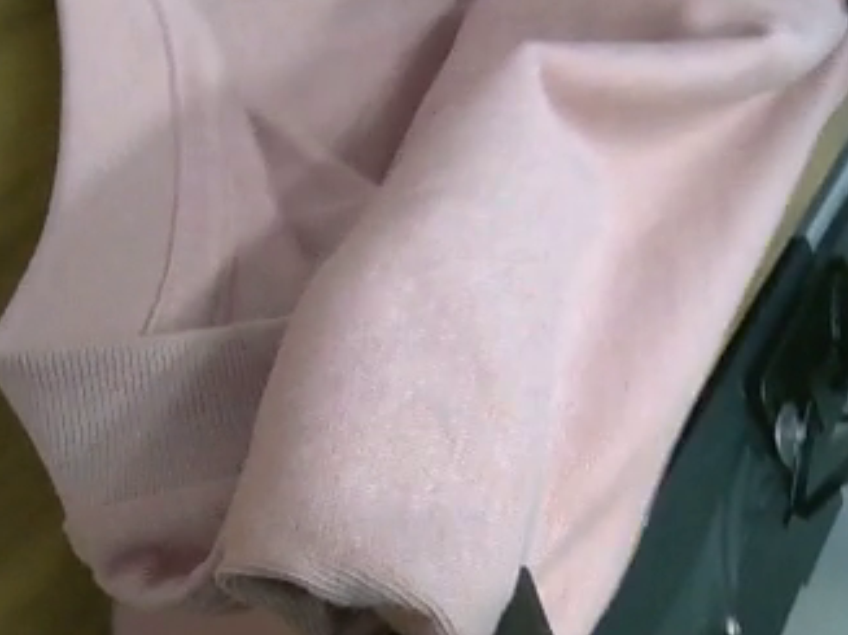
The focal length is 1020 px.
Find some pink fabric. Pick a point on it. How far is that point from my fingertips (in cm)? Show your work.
Where the fingertips would meet: pixel (479, 583), depth ≈ 14.9 cm
Pink fabric: pixel (328, 384), depth ≈ 12.7 cm
Ahead = object depth - fingertip depth = 12.7 - 14.9 = -2.2 cm
Right of the fingertips ≈ -1.8 cm
Down from the fingertips ≈ -2.8 cm
Total distance = √(ahead² + right² + down²) = √((-2.2)² + (-1.8)² + (-2.8)²) = 4.0 cm
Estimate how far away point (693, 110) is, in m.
0.22
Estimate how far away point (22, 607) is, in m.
0.19
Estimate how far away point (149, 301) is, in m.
0.19
